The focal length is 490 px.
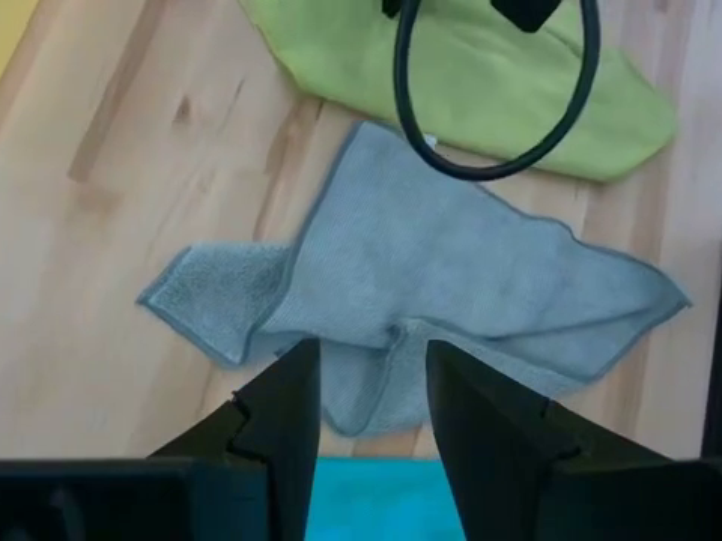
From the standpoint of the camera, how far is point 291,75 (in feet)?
1.094

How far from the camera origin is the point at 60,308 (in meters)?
0.268

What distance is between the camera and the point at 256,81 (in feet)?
1.068

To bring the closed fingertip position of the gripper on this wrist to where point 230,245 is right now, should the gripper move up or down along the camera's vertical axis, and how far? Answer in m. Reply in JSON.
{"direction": "up", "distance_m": 0.036}

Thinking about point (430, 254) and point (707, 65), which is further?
point (707, 65)

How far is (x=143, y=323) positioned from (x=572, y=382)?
296 millimetres

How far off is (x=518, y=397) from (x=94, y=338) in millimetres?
264

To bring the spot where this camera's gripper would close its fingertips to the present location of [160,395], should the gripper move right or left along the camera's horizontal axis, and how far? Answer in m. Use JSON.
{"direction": "left", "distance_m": 0.121}

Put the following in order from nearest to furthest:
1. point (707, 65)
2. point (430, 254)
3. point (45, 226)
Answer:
point (45, 226)
point (430, 254)
point (707, 65)

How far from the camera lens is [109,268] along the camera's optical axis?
279 mm

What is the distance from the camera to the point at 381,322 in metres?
0.311

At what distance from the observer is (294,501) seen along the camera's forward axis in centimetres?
7.2

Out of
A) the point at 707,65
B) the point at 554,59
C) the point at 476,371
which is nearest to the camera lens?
the point at 476,371

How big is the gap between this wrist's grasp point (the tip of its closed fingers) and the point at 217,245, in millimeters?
212

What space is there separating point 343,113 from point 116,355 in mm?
217

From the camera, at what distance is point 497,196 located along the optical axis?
369 millimetres

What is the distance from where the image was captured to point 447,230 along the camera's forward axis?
351 millimetres

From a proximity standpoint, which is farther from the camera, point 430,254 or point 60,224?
point 430,254

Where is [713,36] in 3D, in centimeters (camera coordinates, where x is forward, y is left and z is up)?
(46.7, -32.4, 21.5)

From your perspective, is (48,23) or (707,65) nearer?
(48,23)

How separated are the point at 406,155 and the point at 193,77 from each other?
0.503ft

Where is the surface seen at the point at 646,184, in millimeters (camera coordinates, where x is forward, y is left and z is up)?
(415, -234, 71)

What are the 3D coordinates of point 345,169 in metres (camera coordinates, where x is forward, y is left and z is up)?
(0.333, 0.011, 0.069)

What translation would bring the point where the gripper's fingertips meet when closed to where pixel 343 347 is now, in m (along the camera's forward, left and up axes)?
(0.200, 0.015, -0.029)

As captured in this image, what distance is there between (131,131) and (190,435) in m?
0.283

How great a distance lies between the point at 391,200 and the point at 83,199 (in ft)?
0.644

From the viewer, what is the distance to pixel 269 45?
33.2 centimetres
